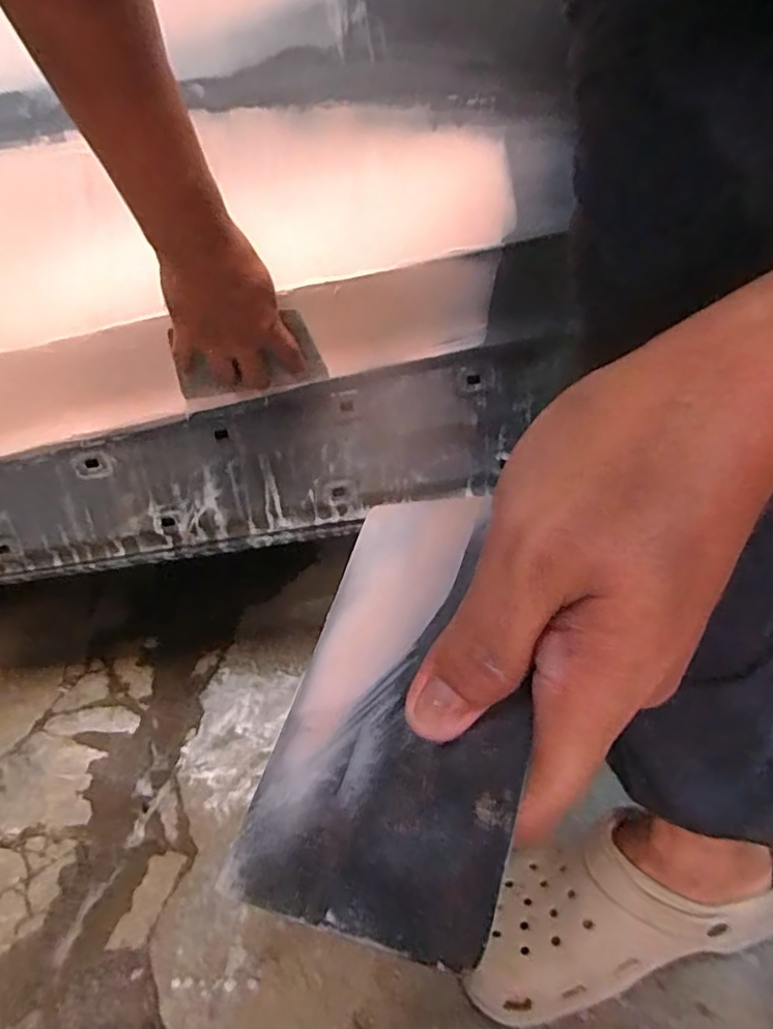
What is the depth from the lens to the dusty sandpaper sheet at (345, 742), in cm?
19.1
